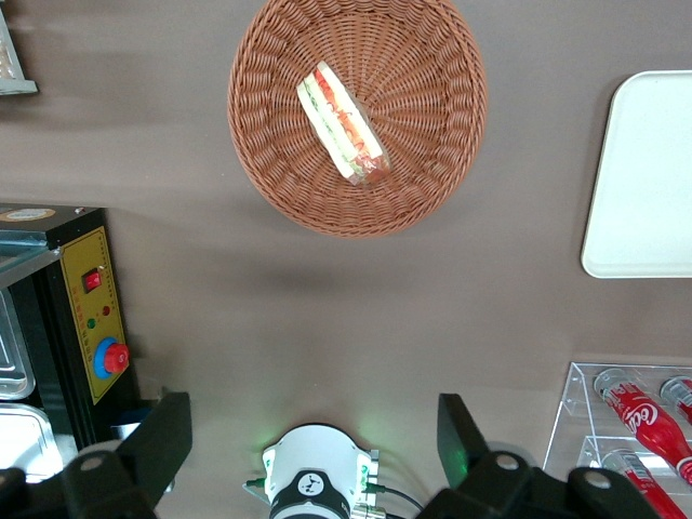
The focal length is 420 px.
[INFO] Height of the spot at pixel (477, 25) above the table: 0 centimetres
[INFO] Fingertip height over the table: 43 centimetres
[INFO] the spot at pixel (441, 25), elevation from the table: 5 centimetres
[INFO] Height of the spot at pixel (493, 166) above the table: 0 centimetres
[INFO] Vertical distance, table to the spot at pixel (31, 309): 14 centimetres
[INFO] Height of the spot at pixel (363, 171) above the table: 13 centimetres
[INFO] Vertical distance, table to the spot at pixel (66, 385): 13 centimetres
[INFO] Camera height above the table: 56 centimetres
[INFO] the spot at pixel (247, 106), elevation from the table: 4 centimetres
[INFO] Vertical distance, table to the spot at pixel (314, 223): 6 centimetres
